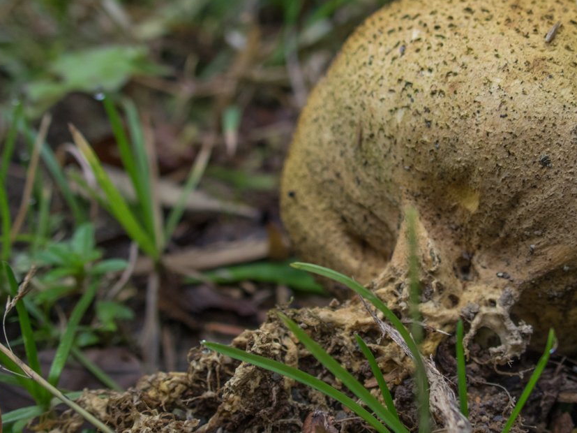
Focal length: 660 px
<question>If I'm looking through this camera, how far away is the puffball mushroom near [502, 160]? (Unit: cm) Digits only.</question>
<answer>11.3</answer>
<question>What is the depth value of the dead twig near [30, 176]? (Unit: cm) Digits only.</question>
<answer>16.6</answer>
